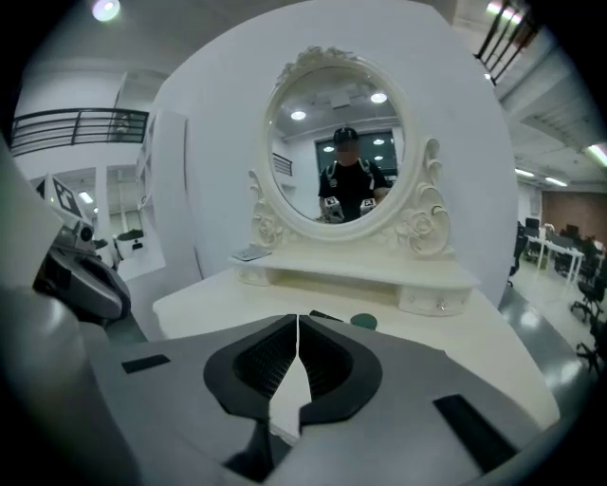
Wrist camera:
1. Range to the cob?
Not found.
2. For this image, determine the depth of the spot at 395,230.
Approx. 35.1cm.
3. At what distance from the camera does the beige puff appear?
No beige puff in this image.
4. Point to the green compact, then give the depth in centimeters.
362,322, 26.3cm
